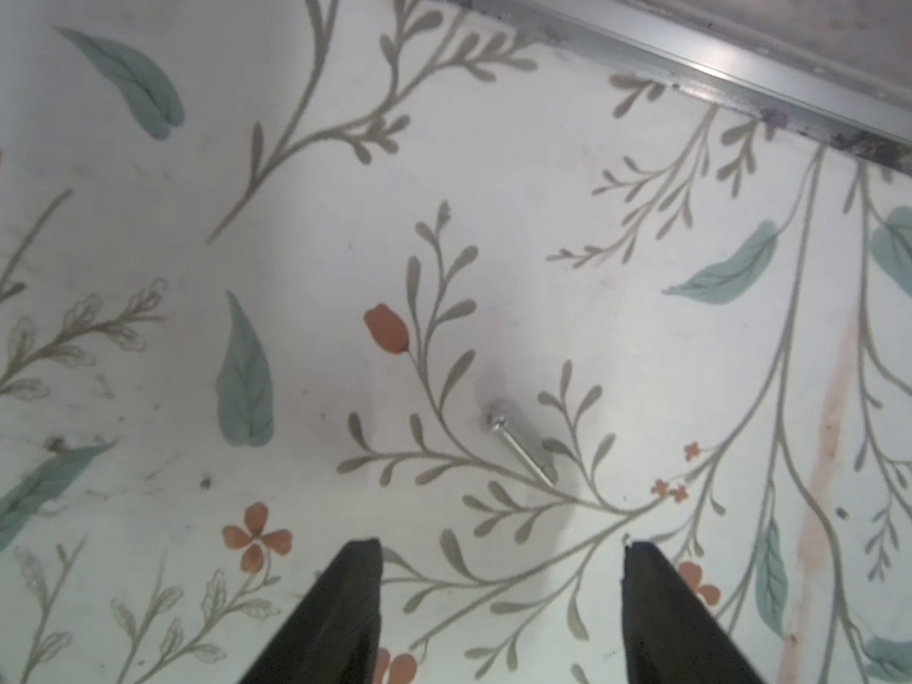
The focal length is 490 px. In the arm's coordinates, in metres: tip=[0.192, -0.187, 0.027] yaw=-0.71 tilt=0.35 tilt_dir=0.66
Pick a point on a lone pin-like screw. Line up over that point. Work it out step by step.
Lone pin-like screw: pixel (516, 439)
Where the gripper would land: (494, 512)
Error right in the image ~ 0.005 m
Error up in the image ~ 0.017 m
Image right, in the arm's axes = (cos(yaw), sin(yaw)) = (cos(-0.71), sin(-0.71)) = (0.758, -0.652)
Image up, in the arm's axes = (-sin(yaw), cos(yaw)) = (0.652, 0.758)
Move = error right * image right + error up * image up = 0.005 * (0.758, -0.652) + 0.017 * (0.652, 0.758) = (0.015, 0.010) m
New position = tip + move = (0.192, -0.187) + (0.015, 0.010) = (0.207, -0.177) m
Distance to move = sqrt(0.015**2 + 0.010**2) = 0.018 m
Lined up already (within 0.02 m)? 0.018 < 0.02, so yes
